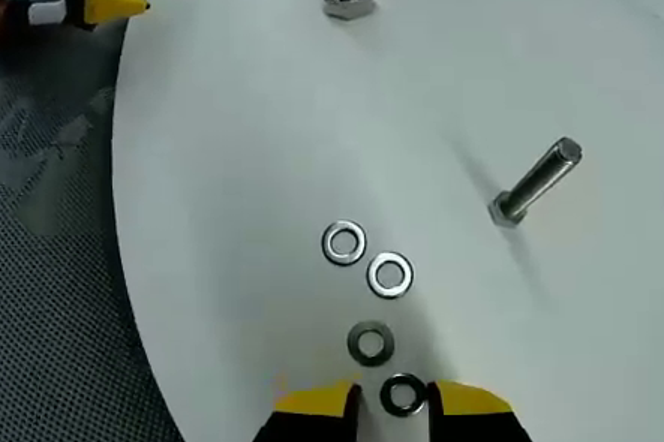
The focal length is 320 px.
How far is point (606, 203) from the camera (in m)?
0.139
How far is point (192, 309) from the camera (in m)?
0.131
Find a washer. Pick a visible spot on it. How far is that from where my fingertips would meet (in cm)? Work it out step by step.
Where the fingertips would meet: at (406, 374), depth ~ 12.8 cm
Washer: at (387, 258), depth ~ 13.4 cm
Forward = object depth - fingertip depth = 13.4 - 12.8 = 0.6 cm
Right of the fingertips ~ -0.8 cm
Down from the fingertips ~ -5.0 cm
Distance = sqrt(forward**2 + right**2 + down**2) = sqrt(0.6**2 + (-0.8)**2 + (-5.0)**2) = 5.1 cm
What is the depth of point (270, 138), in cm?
15.0
